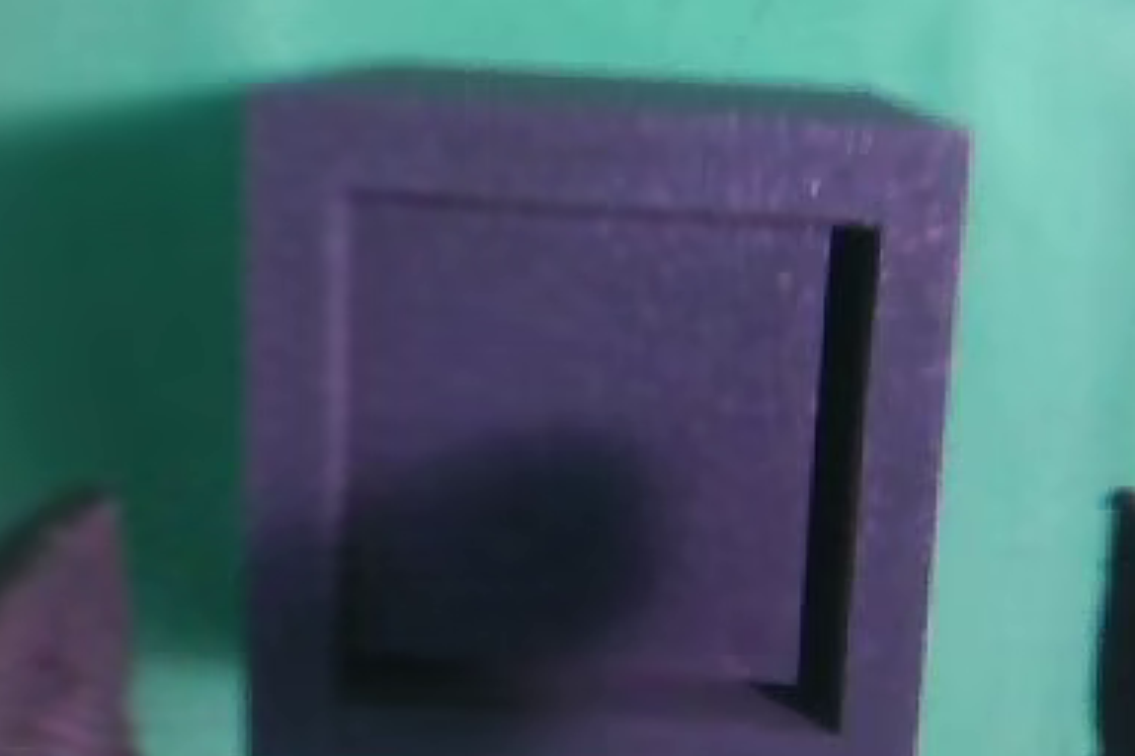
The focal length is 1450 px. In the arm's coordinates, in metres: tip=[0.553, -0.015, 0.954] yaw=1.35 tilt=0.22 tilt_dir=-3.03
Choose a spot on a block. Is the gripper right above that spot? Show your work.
Block: at (573, 449)
Going straight down, the gripper lands at: (624, 285)
Error right in the picture: about -0.006 m
Error up in the picture: about -0.020 m
Picture right, in the arm's axes = (cos(yaw), sin(yaw)) = (cos(1.35), sin(1.35)) = (0.219, 0.976)
Picture up, in the arm's axes = (-sin(yaw), cos(yaw)) = (-0.976, 0.219)
Move = error right * picture right + error up * picture up = -0.006 * (0.219, 0.976) + (-0.020) * (-0.976, 0.219) = (0.018, -0.010) m
Target = tip + move = (0.553, -0.015) + (0.018, -0.010) = (0.571, -0.025) m
Distance to move = sqrt(0.018^2 + (-0.010)^2) = 0.021 m
Lined up (within 0.02 m)? 0.021 >= 0.02, so no
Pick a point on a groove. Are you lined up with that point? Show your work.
Groove: at (288, 437)
Going straight down, the gripper lands at: (624, 285)
Error right in the picture: about -0.041 m
Error up in the picture: about -0.018 m
Picture right, in the arm's axes = (cos(yaw), sin(yaw)) = (cos(1.35), sin(1.35)) = (0.219, 0.976)
Picture up, in the arm's axes = (-sin(yaw), cos(yaw)) = (-0.976, 0.219)
Move = error right * picture right + error up * picture up = -0.041 * (0.219, 0.976) + (-0.018) * (-0.976, 0.219) = (0.009, -0.044) m
Target = tip + move = (0.553, -0.015) + (0.009, -0.044) = (0.562, -0.059) m
Distance to move = sqrt(0.009^2 + (-0.044)^2) = 0.045 m
Lined up (within 0.02 m)? 0.045 >= 0.02, so no
